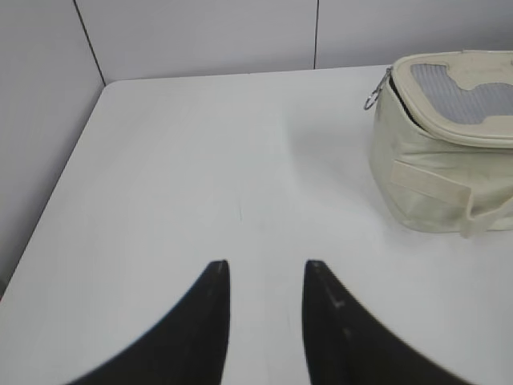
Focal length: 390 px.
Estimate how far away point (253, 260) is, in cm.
42.8
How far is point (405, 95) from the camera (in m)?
0.376
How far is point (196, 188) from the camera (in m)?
0.508
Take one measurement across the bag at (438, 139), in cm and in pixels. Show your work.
Physical size ≈ 19.1 cm
Edge pixels: (438, 54), (438, 232)
Size in pixels = 232 − 54 = 178 px
